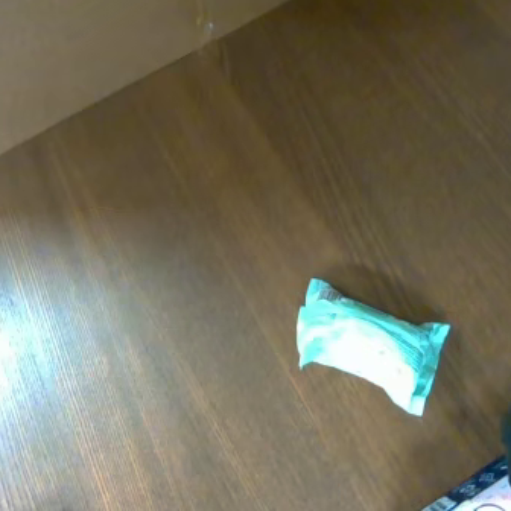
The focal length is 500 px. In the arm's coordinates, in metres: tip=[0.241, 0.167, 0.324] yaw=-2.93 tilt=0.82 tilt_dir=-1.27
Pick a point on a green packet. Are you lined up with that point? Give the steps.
Green packet: pixel (353, 338)
Spot straight below the gripper: (303, 421)
Offset right in the image ≈ 0.042 m
Offset up in the image ≈ 0.062 m
Image right, in the arm's axes = (cos(yaw), sin(yaw)) = (cos(-2.93), sin(-2.93)) = (-0.978, -0.210)
Image up, in the arm's axes = (-sin(yaw), cos(yaw)) = (0.210, -0.978)
Move = offset right × image right + offset up × image up = 0.042 × (-0.978, -0.210) + 0.062 × (0.210, -0.978) = (-0.028, -0.069) m
New position = tip + move = (0.241, 0.167) + (-0.028, -0.069) = (0.213, 0.098) m
Length of the move = √((-0.028)² + (-0.069)²) = 0.074 m
Lined up (within 0.02 m)? 0.074 ≥ 0.02, so no
